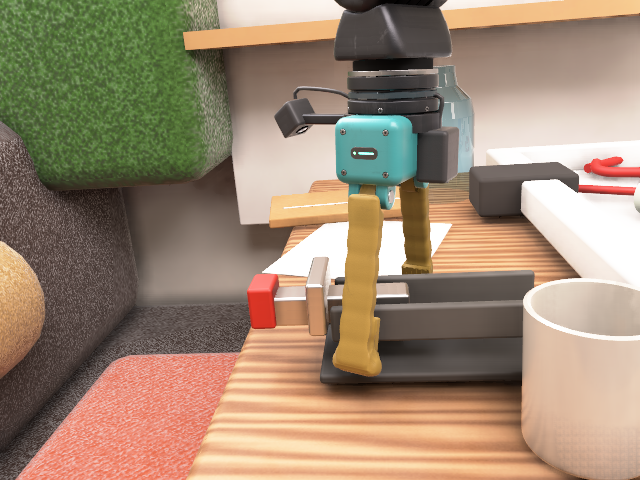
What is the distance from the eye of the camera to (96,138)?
1061mm

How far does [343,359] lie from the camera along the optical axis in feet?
1.29

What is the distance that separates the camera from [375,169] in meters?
0.37

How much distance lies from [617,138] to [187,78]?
90.2 centimetres

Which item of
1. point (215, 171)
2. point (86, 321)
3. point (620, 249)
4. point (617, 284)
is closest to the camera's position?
point (617, 284)

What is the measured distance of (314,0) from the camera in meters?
1.19

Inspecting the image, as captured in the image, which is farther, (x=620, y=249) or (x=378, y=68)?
(x=620, y=249)

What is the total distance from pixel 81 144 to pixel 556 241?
2.798 feet

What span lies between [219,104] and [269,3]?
237 mm

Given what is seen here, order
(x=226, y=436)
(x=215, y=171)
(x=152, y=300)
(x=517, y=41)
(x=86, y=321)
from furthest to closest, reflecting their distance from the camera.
(x=152, y=300)
(x=215, y=171)
(x=86, y=321)
(x=517, y=41)
(x=226, y=436)

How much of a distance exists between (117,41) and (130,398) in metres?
0.61

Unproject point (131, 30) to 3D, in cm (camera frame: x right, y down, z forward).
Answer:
(-32.9, -36.5, 99.4)

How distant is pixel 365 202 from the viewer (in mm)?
375

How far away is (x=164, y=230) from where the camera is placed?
1562 millimetres

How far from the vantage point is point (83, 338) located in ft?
4.07

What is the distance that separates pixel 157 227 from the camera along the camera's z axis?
156.1 cm

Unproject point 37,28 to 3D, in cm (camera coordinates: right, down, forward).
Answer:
(-49.8, -37.3, 100.6)

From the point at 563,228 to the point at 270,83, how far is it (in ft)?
2.67

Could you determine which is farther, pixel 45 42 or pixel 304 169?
pixel 304 169

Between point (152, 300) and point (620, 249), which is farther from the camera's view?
point (152, 300)

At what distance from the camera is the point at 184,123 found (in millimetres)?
1048

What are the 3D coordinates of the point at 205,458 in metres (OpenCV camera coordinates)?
(-0.073, 0.140, 0.365)

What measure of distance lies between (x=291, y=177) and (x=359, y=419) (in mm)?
962
